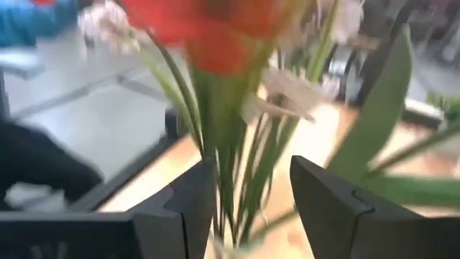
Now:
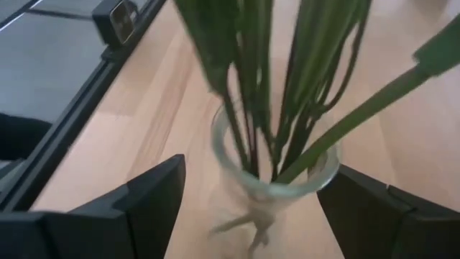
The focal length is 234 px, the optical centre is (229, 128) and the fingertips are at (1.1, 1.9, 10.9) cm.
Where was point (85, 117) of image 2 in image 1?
[138, 170]
